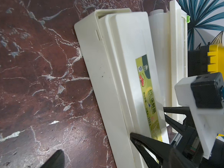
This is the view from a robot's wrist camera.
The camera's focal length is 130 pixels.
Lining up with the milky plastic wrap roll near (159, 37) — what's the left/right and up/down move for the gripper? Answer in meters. Right by 0.120 m, up by 0.031 m.
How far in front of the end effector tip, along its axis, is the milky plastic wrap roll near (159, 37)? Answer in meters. 0.308 m.
